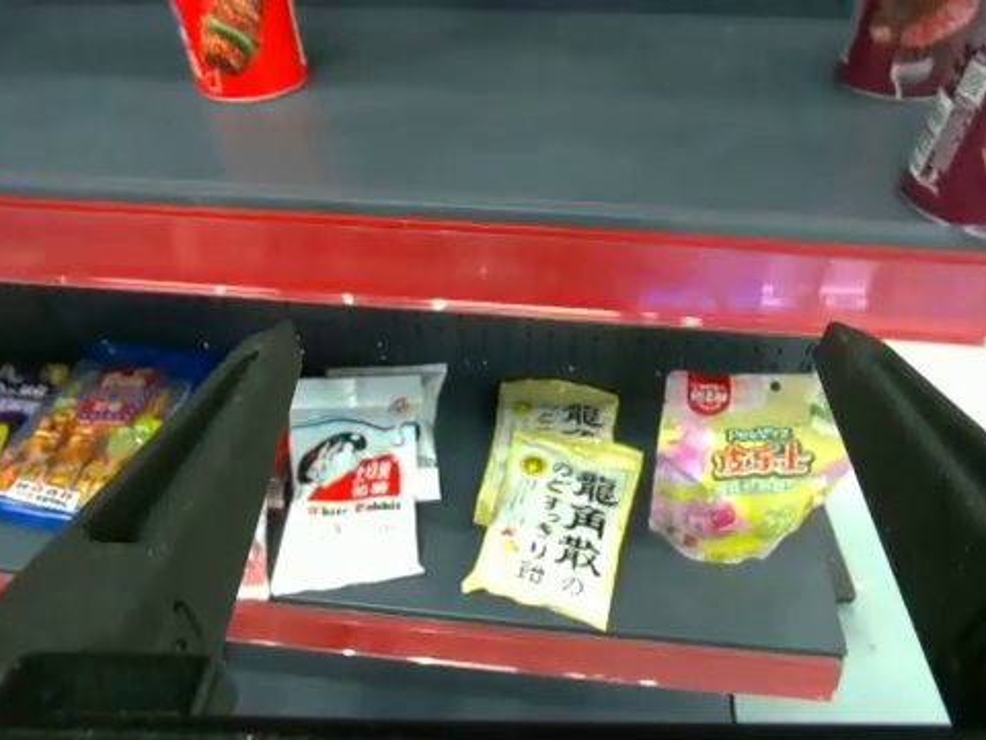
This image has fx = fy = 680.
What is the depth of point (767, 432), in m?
0.549
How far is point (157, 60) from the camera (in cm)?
46.3
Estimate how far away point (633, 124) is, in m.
0.371
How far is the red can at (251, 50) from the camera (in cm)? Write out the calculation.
Physical span ≈ 6.2 cm
Edge pixels: (187, 50), (302, 50)
Span in pixels = 302 - 187 = 115 px
Distance from the camera = focal length * physical span / span in pixels = 680 * 6.2 / 115 = 36.7 cm
